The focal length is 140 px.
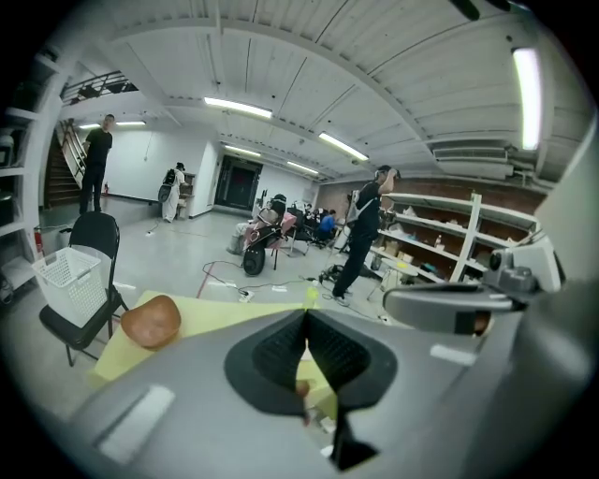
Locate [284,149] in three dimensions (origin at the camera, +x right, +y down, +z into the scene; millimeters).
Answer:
(-703, -3135, 4363)

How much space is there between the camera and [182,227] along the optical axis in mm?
2617

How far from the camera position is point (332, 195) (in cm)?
576.9

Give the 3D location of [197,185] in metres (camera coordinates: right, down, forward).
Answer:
(-3.092, -1.577, 3.389)

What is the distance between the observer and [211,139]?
3246 mm

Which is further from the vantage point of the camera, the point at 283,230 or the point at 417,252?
the point at 417,252

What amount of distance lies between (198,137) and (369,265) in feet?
18.727

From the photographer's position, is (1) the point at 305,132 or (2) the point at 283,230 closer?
(2) the point at 283,230

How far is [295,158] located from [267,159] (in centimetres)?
105.8

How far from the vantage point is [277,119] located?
2542 millimetres

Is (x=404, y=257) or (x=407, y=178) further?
(x=407, y=178)

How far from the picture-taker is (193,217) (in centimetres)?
353.3

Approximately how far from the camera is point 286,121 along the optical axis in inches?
102.74

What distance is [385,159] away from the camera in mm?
3088

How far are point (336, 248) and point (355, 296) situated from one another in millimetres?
875

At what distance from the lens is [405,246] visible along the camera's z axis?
260.6cm

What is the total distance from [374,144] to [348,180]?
2.358m

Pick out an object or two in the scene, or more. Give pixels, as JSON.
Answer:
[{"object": "bowl", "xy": [152, 322]}]
